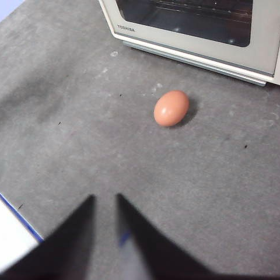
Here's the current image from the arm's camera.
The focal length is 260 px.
Before approaching the oven seen at (176, 42), how far must I move horizontally and vertically to be lined up? Answer: 11.0 cm right; 6.3 cm up
In the direction the gripper is pointing, how far off is the oven seen at (176, 42)? Answer: Around 33.1 cm
